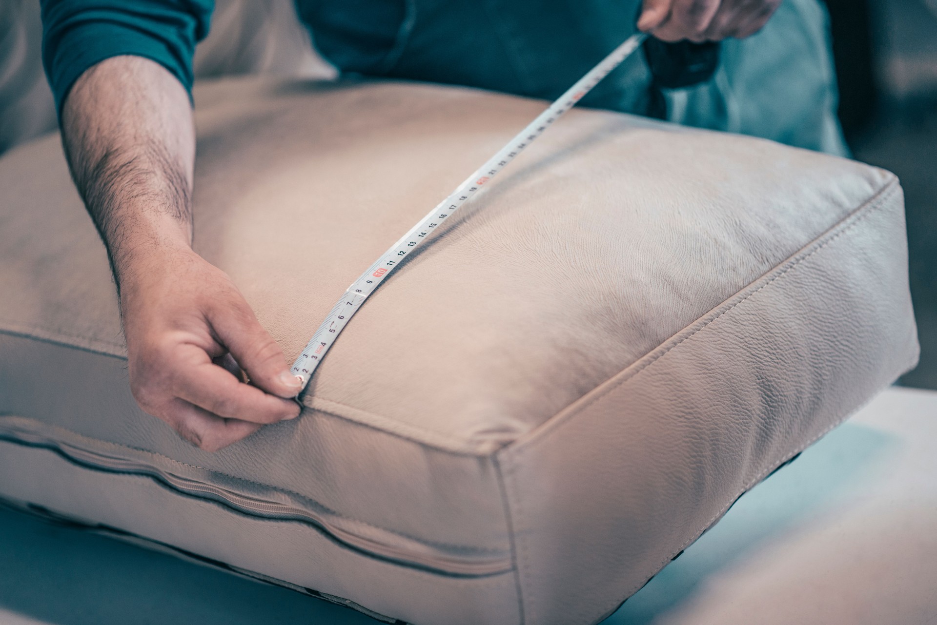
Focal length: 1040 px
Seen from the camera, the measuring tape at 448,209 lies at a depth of 747mm.
